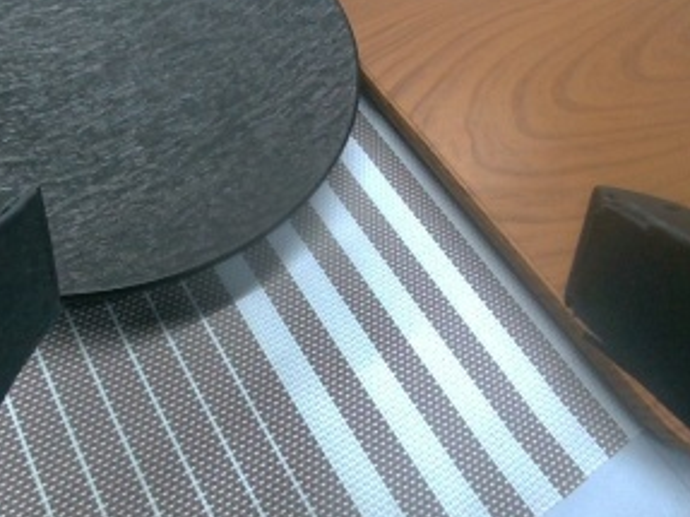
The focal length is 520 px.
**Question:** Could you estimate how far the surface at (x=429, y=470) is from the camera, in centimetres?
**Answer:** The surface at (x=429, y=470) sits about 16.7 centimetres away.

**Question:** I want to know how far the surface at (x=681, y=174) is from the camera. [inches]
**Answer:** I'd estimate 9.6 inches.

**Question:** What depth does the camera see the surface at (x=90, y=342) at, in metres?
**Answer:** About 0.160 metres.

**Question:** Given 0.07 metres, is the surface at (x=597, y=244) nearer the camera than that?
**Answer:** no

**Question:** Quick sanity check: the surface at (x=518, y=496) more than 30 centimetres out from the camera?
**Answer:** no

